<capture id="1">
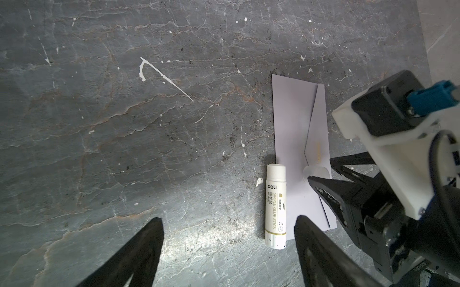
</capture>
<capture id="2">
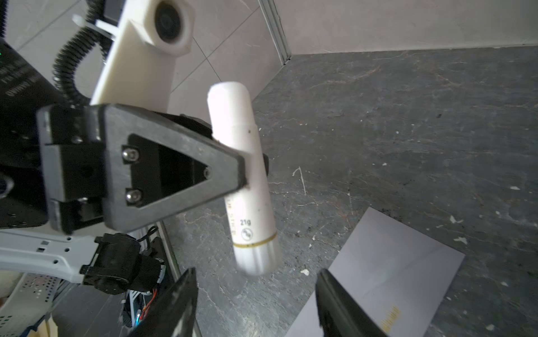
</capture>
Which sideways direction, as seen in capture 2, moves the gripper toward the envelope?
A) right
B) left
A
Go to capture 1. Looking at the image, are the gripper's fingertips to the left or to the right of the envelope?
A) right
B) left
B
